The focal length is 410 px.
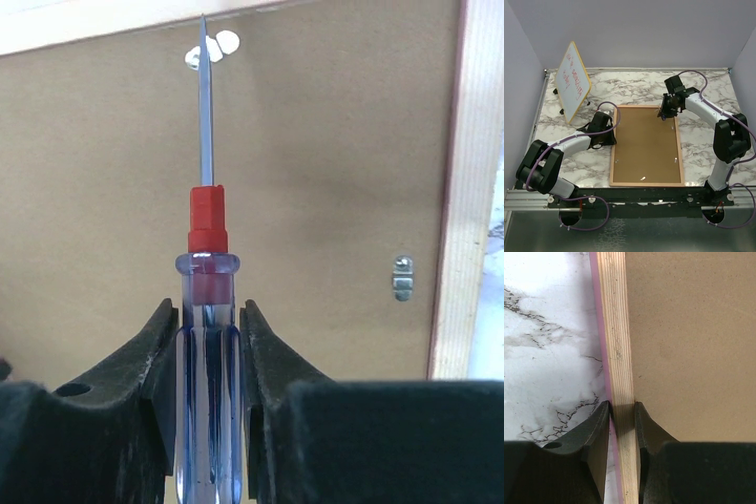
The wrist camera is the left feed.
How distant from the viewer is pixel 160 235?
220 mm

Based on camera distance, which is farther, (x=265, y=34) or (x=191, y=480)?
(x=265, y=34)

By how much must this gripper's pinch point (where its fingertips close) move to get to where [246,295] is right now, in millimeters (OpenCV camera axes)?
(9, 3, 76)

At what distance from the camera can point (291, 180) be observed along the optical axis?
0.617 ft

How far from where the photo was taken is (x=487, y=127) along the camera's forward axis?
0.501ft

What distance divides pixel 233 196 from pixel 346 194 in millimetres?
53

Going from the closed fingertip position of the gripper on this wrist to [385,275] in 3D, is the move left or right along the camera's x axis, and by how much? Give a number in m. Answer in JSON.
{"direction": "right", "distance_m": 0.075}

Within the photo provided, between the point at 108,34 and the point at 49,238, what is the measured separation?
0.123 metres

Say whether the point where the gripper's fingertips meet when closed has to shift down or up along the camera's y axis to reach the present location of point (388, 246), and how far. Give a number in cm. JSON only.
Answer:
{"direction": "up", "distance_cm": 2.3}

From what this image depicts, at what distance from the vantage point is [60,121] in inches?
8.02

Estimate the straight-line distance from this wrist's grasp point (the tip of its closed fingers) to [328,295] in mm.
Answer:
81

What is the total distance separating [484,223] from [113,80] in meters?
0.171

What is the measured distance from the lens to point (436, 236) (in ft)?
0.600

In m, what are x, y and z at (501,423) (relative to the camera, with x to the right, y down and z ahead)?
(0.020, 0.014, 0.033)

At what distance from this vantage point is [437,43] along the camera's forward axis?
0.495ft

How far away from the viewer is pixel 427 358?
213mm

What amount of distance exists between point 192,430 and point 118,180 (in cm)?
14.1

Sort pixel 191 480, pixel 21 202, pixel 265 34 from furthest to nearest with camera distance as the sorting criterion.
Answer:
pixel 21 202
pixel 265 34
pixel 191 480

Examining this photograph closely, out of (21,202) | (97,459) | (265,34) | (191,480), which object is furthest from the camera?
(21,202)

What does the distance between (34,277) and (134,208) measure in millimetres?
99

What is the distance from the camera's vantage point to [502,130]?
15.2cm

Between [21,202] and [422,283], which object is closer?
[422,283]

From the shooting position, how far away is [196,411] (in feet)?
0.380

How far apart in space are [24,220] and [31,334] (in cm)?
9.7

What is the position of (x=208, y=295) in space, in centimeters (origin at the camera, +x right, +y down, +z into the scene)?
(-1.4, 1.4, 13.1)

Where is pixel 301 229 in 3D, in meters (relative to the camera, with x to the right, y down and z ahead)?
(0.024, -0.011, 0.198)

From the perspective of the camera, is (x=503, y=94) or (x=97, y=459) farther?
(x=503, y=94)
